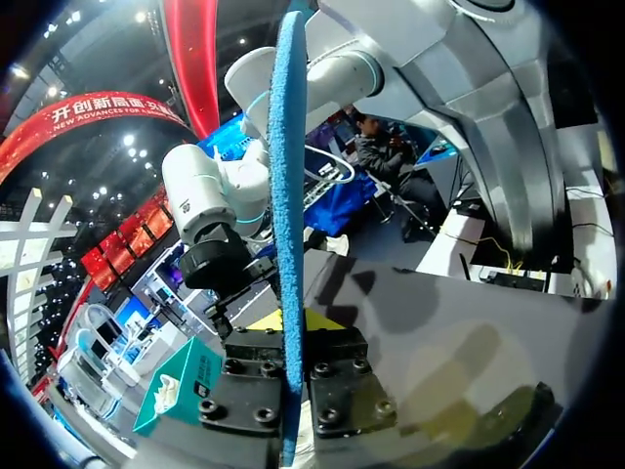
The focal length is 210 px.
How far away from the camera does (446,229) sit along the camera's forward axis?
28.56 inches

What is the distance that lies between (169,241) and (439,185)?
694.0 centimetres

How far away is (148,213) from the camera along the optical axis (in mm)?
5348

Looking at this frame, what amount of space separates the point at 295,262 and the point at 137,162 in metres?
6.760

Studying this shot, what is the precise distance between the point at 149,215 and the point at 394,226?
6.891m

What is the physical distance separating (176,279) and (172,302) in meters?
0.726

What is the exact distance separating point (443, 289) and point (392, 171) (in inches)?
49.88

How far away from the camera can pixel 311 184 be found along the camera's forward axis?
101.13 inches

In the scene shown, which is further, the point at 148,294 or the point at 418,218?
the point at 148,294

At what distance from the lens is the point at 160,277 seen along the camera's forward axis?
17.179ft

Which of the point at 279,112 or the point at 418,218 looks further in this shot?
the point at 418,218

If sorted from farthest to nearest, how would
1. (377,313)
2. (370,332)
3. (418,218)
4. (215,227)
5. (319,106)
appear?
(418,218) > (377,313) > (370,332) > (319,106) > (215,227)

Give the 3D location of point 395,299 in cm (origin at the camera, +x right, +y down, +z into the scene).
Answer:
(18.9, 13.7, 38.8)

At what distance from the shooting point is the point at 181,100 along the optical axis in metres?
3.729

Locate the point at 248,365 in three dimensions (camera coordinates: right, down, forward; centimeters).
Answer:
(-2.3, 5.3, 6.8)

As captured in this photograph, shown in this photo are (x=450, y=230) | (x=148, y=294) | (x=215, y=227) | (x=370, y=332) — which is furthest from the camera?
(x=148, y=294)

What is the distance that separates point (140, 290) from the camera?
484.1 centimetres

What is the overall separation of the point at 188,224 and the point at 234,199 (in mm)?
110

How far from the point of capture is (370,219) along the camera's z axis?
2756 millimetres

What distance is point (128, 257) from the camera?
503.9 centimetres

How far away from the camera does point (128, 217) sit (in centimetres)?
505.1

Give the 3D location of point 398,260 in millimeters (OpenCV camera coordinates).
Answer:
(821, 234, 1679)

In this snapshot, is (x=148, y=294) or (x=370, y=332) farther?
(x=148, y=294)
